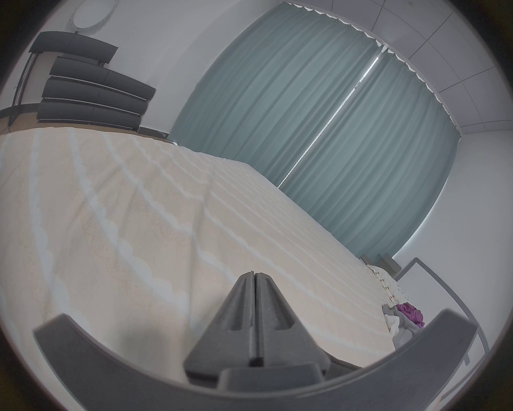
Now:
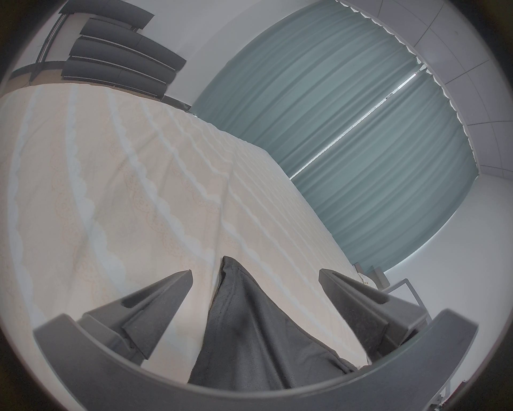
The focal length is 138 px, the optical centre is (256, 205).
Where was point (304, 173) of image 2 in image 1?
[291, 178]
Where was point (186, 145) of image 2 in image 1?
[154, 173]
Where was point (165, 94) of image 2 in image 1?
[140, 125]
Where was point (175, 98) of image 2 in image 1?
[152, 128]
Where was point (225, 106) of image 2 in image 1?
[201, 128]
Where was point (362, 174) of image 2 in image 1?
[348, 166]
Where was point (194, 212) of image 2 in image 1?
[162, 248]
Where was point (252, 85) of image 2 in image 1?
[224, 102]
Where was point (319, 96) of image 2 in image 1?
[290, 100]
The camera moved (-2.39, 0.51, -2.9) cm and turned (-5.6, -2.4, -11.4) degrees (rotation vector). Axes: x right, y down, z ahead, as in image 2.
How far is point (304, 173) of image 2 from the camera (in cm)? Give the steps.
In image 1: (291, 178)
Lens distortion: small
With the camera's turn undone = (291, 178) rotated by (5.6, 2.4, 11.4) degrees = (304, 172)
Shift in y = 172 − 173 = -1 px, too small to triangulate
Depth by eye ≈ 133.3 cm
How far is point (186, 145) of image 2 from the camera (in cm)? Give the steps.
In image 1: (154, 173)
Lens distortion: too large to triangulate
Depth by eye ≈ 24.2 cm
